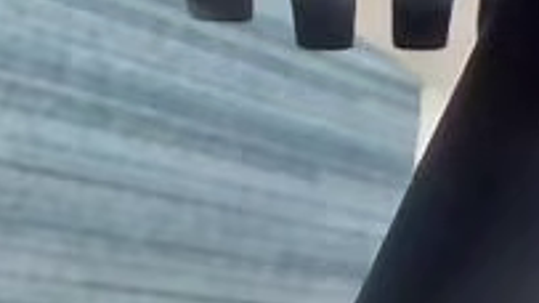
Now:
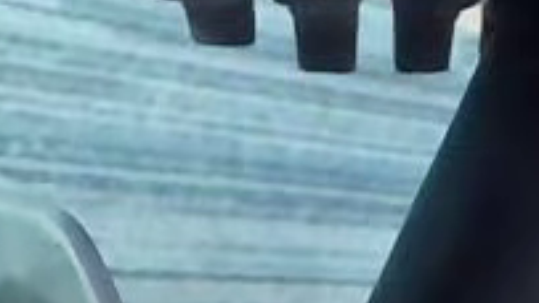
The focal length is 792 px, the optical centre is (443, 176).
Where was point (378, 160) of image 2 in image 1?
[199, 92]
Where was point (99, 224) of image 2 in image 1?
out of view
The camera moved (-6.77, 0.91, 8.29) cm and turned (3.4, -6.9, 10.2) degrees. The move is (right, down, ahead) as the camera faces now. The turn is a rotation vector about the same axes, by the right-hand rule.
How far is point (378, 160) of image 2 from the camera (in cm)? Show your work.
Same point in image 1: (199, 92)
Lens distortion: small
With the camera's turn undone = (199, 92) rotated by (-3.4, 6.9, -10.2) degrees = (294, 176)
Parallax in x = 294 - 378 = -84 px
Pixels from centre = 294 - 443 = -149 px
Depth = (focal length * move right - pixels from centre * move ahead) / parallax = (792 * (-6.77) - (-149) * 8.29) / (-84) = (-5361.84 - (-1235.21)) / (-84) = -4126.63 / (-84) = 49.1 cm
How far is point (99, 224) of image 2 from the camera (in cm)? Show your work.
Same point in image 1: out of view, so can't triangulate
Estimated depth ≈ 40.4 cm
